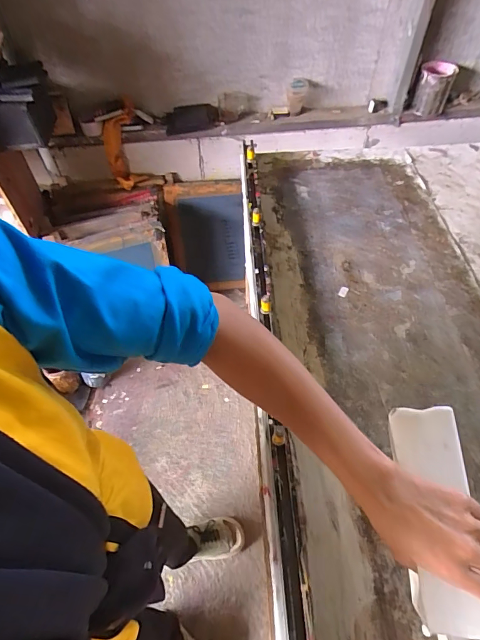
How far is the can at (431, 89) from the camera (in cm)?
129.1
